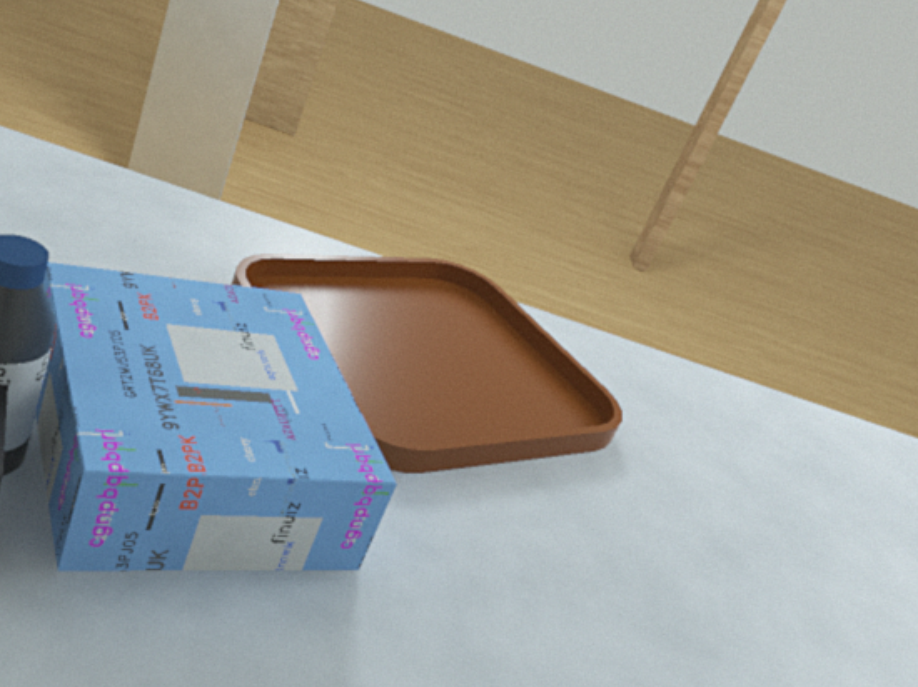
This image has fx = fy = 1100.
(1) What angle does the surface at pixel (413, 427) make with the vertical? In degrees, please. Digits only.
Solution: 90
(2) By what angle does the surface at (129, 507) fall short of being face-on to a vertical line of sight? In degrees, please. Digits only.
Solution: 90
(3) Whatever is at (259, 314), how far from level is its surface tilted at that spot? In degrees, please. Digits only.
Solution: 0
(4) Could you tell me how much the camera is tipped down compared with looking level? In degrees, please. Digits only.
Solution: 27
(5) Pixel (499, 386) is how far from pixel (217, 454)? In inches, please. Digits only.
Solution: 13.2
